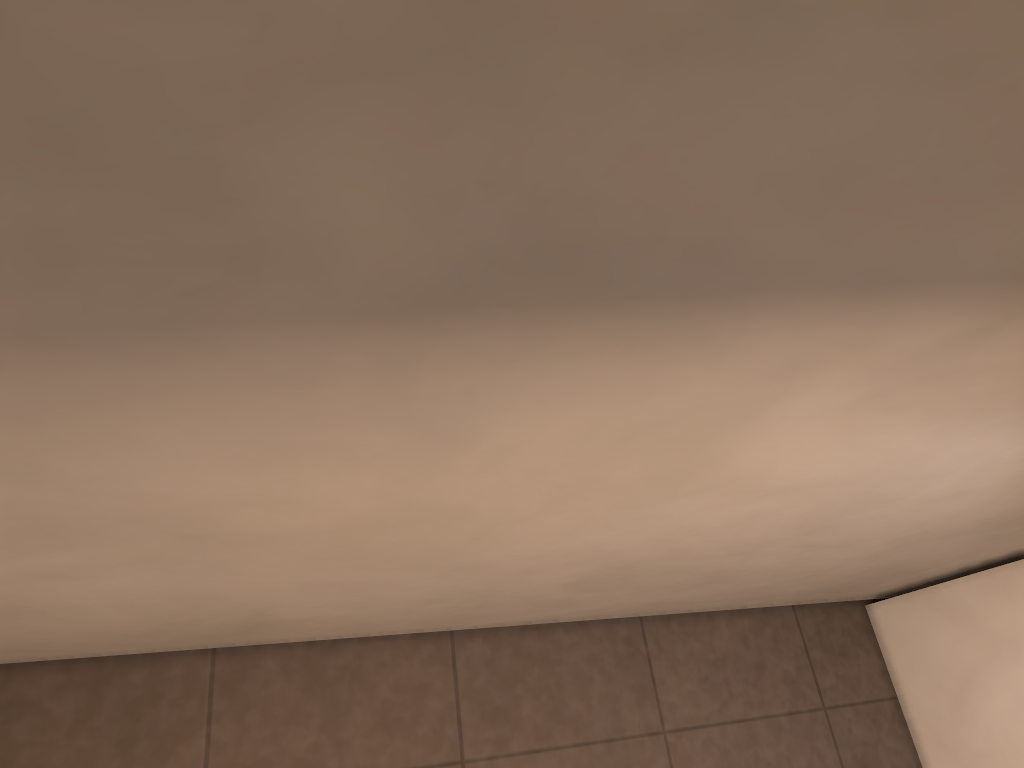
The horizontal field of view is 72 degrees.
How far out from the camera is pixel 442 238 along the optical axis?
482mm

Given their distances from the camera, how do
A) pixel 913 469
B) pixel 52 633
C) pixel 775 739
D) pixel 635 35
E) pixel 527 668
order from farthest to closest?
pixel 775 739 > pixel 527 668 > pixel 52 633 > pixel 913 469 > pixel 635 35

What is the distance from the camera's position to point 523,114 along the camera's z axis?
0.398 meters

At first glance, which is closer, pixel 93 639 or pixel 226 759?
pixel 93 639

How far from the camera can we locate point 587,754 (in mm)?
1881

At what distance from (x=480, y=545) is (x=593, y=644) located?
1019 millimetres

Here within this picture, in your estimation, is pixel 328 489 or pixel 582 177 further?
pixel 328 489

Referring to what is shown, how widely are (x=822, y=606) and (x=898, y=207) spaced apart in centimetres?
222.3

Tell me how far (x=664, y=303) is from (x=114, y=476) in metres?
0.605

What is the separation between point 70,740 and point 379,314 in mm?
1520

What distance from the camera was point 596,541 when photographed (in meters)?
1.267

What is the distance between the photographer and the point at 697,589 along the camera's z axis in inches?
72.73

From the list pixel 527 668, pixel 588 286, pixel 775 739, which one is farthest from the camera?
pixel 775 739

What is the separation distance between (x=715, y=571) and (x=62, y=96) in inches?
63.12

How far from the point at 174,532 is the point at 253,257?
607 mm

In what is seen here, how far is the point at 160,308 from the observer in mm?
510

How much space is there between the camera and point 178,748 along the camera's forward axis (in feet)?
5.147

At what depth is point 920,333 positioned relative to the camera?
704mm

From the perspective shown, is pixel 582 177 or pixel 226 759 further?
pixel 226 759

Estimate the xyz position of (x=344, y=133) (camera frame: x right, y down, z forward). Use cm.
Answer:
(-9.4, -14.1, 39.3)

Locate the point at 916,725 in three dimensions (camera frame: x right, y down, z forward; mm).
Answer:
(1308, 1104, 2260)

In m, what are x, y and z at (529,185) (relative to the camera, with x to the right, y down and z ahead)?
(0.011, -0.127, 0.448)

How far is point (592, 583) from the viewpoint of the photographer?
1597mm
